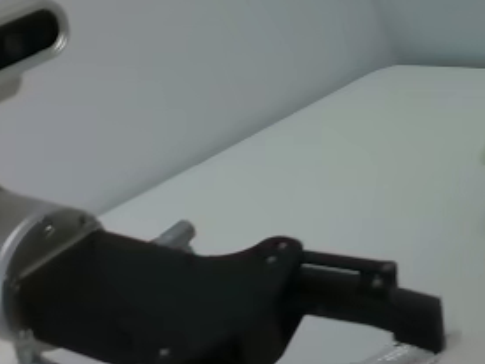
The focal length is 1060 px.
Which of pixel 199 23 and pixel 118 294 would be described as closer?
pixel 118 294

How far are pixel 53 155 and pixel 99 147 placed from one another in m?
0.038

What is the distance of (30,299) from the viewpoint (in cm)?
40.1

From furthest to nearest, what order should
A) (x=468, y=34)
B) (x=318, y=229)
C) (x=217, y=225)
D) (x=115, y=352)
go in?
(x=468, y=34) → (x=217, y=225) → (x=318, y=229) → (x=115, y=352)

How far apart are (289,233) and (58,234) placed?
0.953ft

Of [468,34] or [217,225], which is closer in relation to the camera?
[217,225]

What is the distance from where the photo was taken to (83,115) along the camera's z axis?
889 millimetres

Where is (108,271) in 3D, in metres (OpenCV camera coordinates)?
(-0.049, 0.033, 0.397)

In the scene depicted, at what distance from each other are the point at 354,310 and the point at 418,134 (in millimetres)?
405

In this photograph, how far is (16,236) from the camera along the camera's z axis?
0.405 meters

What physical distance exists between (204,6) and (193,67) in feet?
0.177

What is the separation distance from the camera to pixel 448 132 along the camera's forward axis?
0.744 meters

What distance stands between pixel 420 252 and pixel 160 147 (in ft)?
1.268

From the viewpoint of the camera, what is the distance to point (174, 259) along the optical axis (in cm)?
39.5

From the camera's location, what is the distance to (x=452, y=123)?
2.498 ft

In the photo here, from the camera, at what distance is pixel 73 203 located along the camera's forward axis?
2.935 ft

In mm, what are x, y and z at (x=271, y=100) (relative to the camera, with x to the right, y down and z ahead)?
(26, -73, 956)

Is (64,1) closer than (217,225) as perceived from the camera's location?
No

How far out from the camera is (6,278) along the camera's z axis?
399 millimetres

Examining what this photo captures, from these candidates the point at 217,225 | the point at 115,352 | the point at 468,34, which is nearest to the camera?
the point at 115,352

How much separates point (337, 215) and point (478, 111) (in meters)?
0.155

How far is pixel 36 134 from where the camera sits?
87.5 centimetres

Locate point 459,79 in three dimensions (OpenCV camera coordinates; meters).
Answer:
(0.178, -0.084, 0.860)
